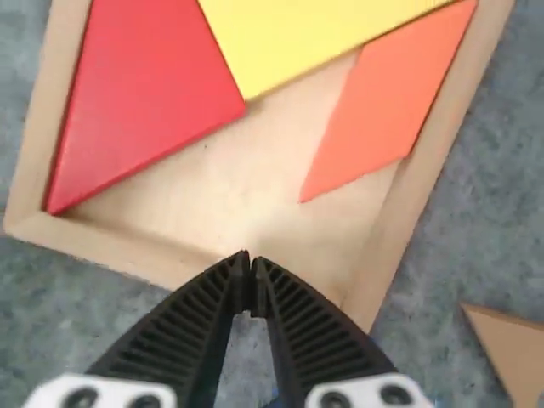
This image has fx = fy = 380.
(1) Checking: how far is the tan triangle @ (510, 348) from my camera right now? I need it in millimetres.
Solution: 130
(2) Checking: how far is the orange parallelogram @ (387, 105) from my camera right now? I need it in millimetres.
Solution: 117
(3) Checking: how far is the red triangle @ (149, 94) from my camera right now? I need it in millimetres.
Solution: 110
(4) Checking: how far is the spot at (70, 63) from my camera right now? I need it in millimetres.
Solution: 109
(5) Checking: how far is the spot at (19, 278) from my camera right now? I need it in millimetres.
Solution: 130
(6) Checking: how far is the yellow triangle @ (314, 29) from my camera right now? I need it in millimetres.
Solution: 109
